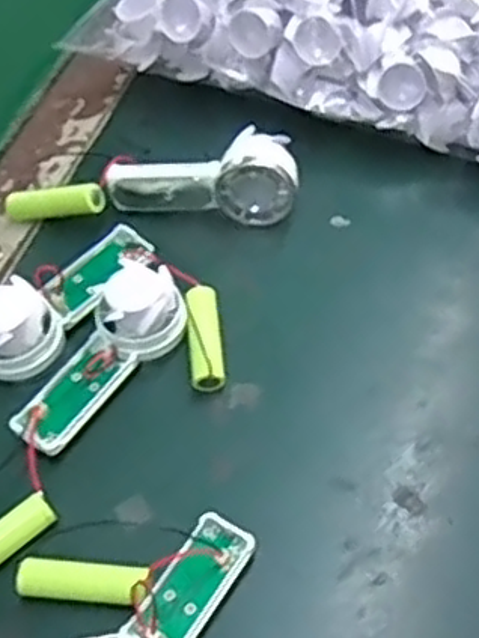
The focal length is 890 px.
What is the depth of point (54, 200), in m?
0.44
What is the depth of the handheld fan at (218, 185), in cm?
45.5
